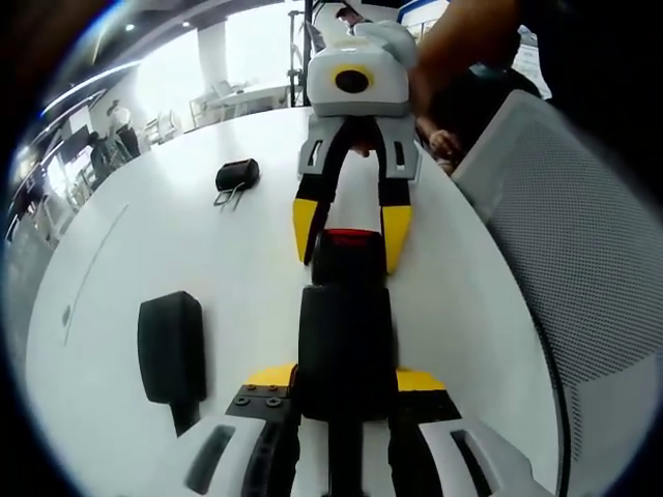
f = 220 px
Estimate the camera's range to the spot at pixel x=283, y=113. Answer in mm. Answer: About 490 millimetres
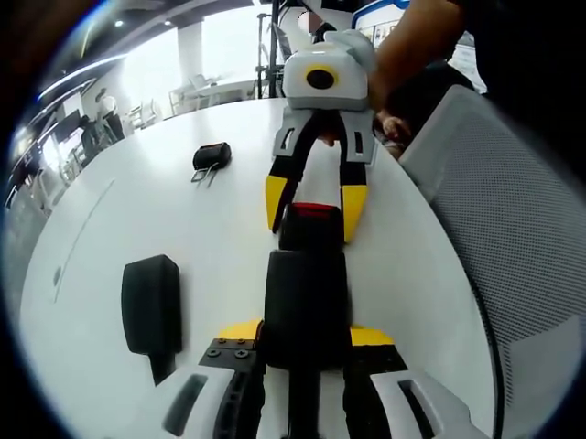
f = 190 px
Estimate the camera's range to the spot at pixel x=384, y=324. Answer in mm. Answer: About 123 millimetres
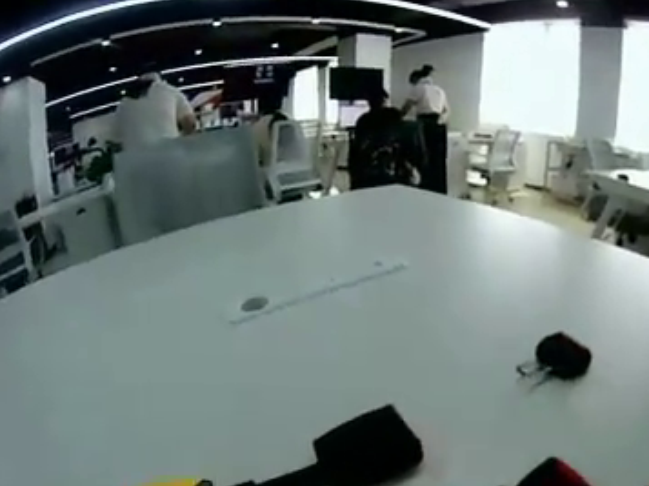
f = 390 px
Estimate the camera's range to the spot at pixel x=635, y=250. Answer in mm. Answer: About 1828 millimetres
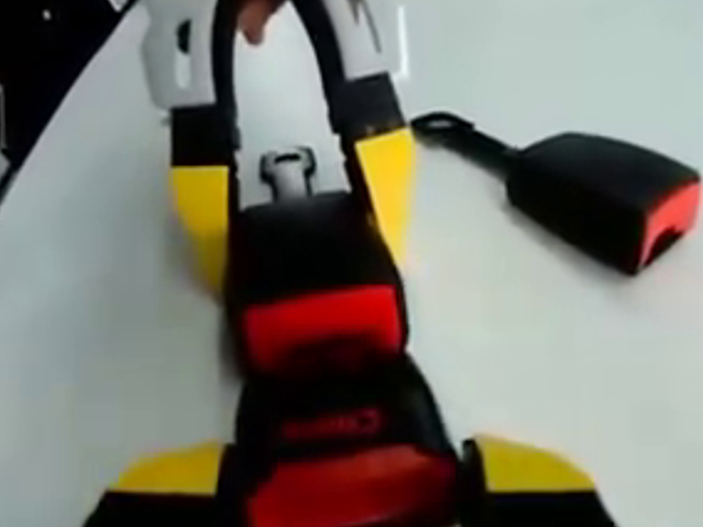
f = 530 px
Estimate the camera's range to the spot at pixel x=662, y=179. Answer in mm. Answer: About 168 millimetres
